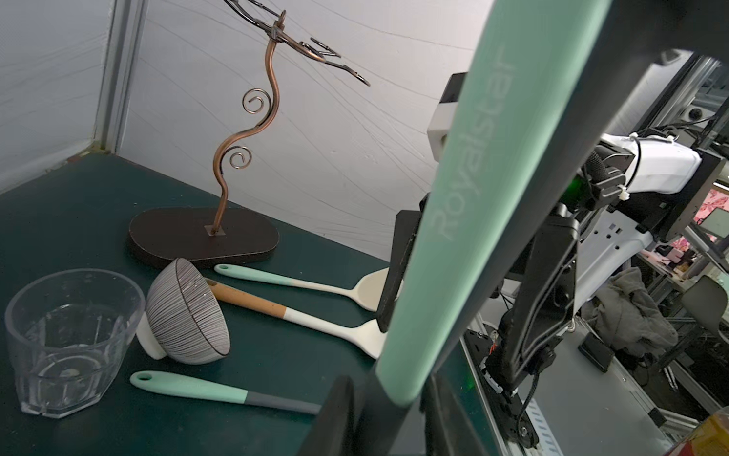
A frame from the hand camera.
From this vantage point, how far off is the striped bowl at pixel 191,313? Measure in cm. The striped bowl at pixel 191,313 sits about 33.5 cm away.
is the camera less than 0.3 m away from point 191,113 nope
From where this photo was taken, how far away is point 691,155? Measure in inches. About 15.0 in from the camera.
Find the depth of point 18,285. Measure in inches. Roughly 14.5 in.
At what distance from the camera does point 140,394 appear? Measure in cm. It's about 34.1 cm away.
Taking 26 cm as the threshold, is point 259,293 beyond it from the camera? yep
